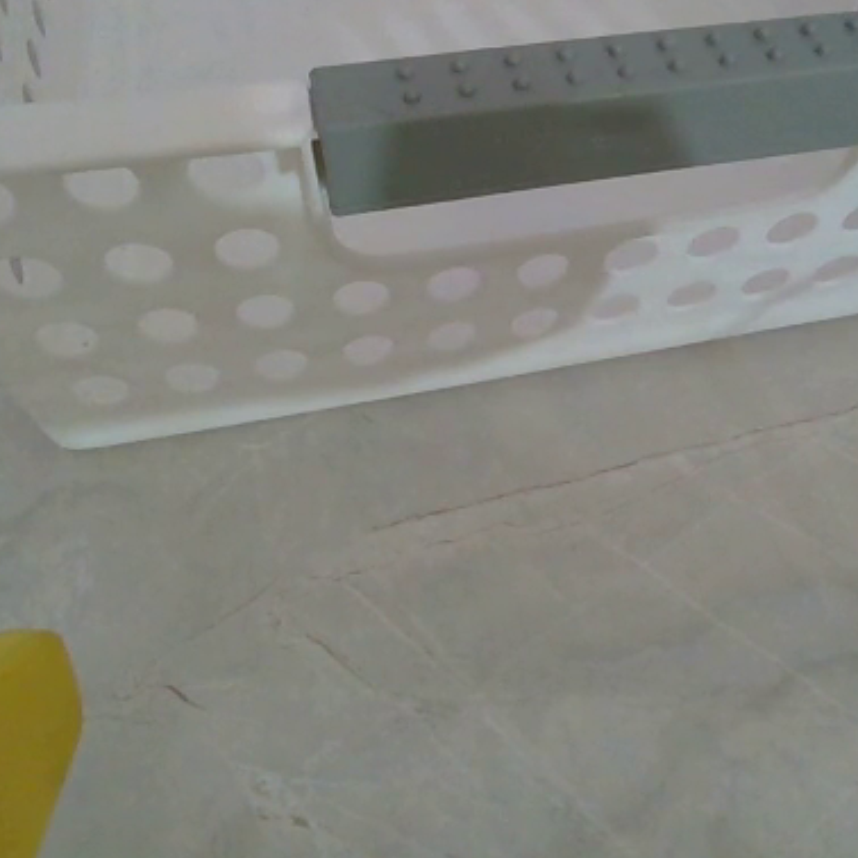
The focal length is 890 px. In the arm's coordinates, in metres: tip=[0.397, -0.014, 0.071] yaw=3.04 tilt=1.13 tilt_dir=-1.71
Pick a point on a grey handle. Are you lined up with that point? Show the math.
Grey handle: pixel (618, 101)
Going straight down, the gripper lands at: (496, 793)
Error right in the picture ≈ 0.010 m
Error up in the picture ≈ 0.056 m
Picture right, in the arm's axes = (cos(yaw), sin(yaw)) = (cos(3.04), sin(3.04)) = (-0.995, 0.101)
Picture up, in the arm's axes = (-sin(yaw), cos(yaw)) = (-0.101, -0.995)
Move = error right × picture right + error up × picture up = 0.010 × (-0.995, 0.101) + 0.056 × (-0.101, -0.995) = (-0.016, -0.055) m
New position = tip + move = (0.397, -0.014) + (-0.016, -0.055) = (0.381, -0.069) m
Distance to move = √((-0.016)² + (-0.055)²) = 0.057 m
Lined up (within 0.02 m)? 0.057 ≥ 0.02, so no
